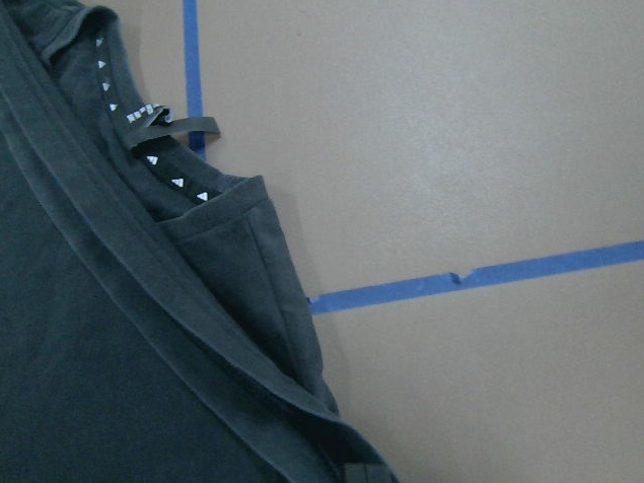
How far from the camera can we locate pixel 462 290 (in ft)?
0.766

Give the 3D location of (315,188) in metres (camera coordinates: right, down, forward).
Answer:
(-0.003, -0.030, 0.263)

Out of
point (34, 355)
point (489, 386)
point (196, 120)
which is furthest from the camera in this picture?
point (196, 120)

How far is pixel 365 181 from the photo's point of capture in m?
0.262

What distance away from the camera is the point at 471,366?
218mm

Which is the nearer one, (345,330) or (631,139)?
(345,330)

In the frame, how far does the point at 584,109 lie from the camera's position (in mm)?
270

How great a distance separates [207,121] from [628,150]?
24.1cm

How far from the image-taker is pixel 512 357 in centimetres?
21.9

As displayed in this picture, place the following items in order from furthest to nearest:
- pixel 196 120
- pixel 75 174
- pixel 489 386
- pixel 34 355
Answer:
pixel 196 120 > pixel 75 174 > pixel 34 355 > pixel 489 386

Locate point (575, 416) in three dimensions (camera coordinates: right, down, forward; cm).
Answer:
(11.3, 7.8, 20.8)

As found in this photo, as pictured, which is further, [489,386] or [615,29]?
[615,29]

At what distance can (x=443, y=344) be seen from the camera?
0.732 feet

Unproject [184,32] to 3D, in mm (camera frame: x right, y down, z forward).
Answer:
(-95, -143, 321)

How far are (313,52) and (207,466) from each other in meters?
0.247

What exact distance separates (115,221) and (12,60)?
6.14 inches

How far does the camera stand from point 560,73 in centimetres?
28.2

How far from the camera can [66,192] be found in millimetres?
253

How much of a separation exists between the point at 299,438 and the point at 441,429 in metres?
0.062

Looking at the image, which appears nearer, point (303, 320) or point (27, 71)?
point (303, 320)

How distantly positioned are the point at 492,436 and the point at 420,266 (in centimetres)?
8.4

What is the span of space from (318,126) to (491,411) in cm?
17.9

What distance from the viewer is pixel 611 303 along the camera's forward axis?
0.741 ft
